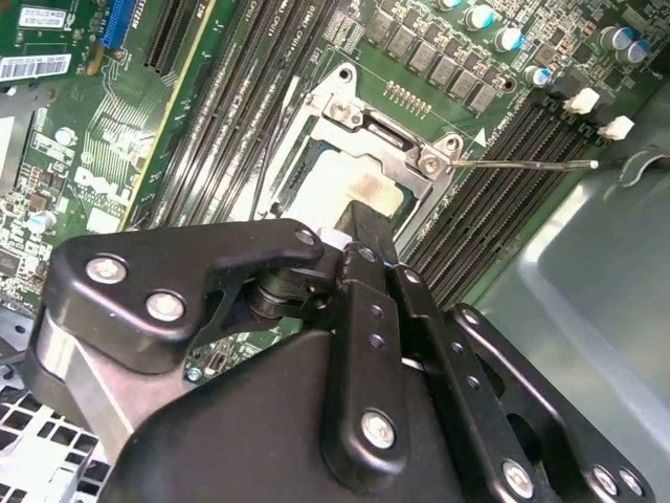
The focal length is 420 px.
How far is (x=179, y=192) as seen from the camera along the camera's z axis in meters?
0.192

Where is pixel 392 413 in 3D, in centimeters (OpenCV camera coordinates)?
(0.9, 2.6, 6.7)

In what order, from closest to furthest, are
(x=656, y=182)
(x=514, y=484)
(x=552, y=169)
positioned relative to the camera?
1. (x=514, y=484)
2. (x=656, y=182)
3. (x=552, y=169)

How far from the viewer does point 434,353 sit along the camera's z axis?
9.1 centimetres

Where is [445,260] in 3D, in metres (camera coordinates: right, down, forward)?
(0.057, 0.006, 0.213)

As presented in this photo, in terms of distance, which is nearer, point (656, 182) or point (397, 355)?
point (397, 355)

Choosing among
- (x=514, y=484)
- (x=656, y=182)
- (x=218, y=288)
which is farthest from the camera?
(x=656, y=182)

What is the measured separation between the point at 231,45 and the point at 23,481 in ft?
0.812

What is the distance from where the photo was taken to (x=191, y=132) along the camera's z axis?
18.0cm

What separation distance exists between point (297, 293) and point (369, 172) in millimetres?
93

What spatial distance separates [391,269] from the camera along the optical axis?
0.131 m

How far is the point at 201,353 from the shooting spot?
0.747ft

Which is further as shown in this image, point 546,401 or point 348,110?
point 348,110

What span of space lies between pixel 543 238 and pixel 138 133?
0.654 ft

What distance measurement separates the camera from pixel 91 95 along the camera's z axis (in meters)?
0.176

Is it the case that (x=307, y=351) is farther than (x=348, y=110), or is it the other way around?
(x=348, y=110)

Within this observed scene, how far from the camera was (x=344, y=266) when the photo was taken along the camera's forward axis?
11.1 cm

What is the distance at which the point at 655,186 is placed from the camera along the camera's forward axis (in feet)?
0.540

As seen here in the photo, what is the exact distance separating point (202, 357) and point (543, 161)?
7.90 inches

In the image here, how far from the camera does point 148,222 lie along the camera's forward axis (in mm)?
194

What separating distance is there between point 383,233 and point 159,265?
0.302 feet

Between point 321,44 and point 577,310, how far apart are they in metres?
0.152

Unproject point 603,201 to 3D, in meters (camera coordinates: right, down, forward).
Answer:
(0.122, -0.022, 0.186)
